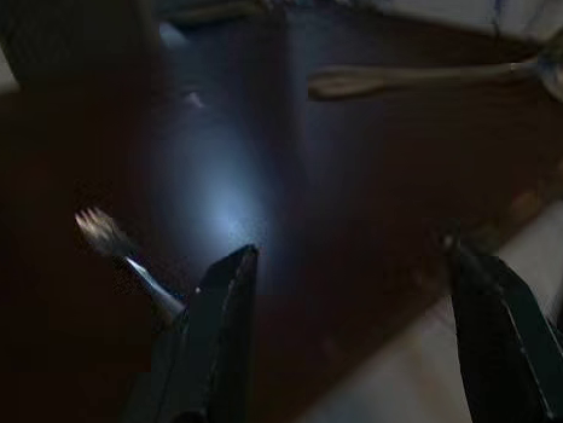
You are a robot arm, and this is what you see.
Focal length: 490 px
Nearer to camera: the spot at pixel x=388, y=293, or the spot at pixel x=201, y=380? the spot at pixel x=201, y=380
Say the depth of the spot at pixel x=232, y=313. Answer in millimeters. A rough figure will do. Say it as you would aloud. eighty-seven millimetres
Given the spot at pixel x=297, y=229 and the spot at pixel x=203, y=410, return the one closer to the camera. the spot at pixel x=203, y=410
Range to the spot at pixel x=480, y=339, in millimeters? A rough figure will do. Say it as you would aloud. eighty-eight millimetres
How far does the spot at pixel x=532, y=342 lie from the point of view of this shot, in millimeters? A rough figure will do. Say it as you would aloud. seventy-four millimetres
Estimate how far the spot at pixel x=388, y=293 lies from the spot at pixel x=480, y=339 in the physical scene. Answer in millimeters. A rough figure will do. Say it as you would aloud. two hundred four millimetres
